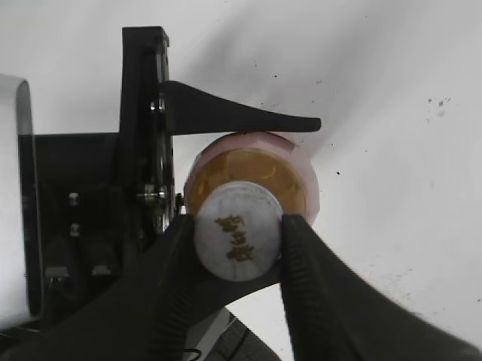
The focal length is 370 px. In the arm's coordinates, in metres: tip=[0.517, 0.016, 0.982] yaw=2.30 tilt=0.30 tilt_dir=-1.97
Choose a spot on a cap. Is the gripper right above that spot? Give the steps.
Cap: pixel (239, 241)
Spot straight below the gripper: (239, 244)
Offset right in the image ~ 0.002 m
Offset up in the image ~ 0.007 m
Image right, in the arm's axes = (cos(yaw), sin(yaw)) = (cos(2.30), sin(2.30)) = (-0.666, 0.746)
Image up, in the arm's axes = (-sin(yaw), cos(yaw)) = (-0.746, -0.666)
Move = offset right * image right + offset up * image up = 0.002 * (-0.666, 0.746) + 0.007 * (-0.746, -0.666) = (-0.007, -0.003) m
Target = tip + move = (0.517, 0.016) + (-0.007, -0.003) = (0.510, 0.013) m
Length of the move = sqrt((-0.007)**2 + (-0.003)**2) = 0.008 m
Lined up (within 0.02 m)? 0.008 < 0.02, so yes
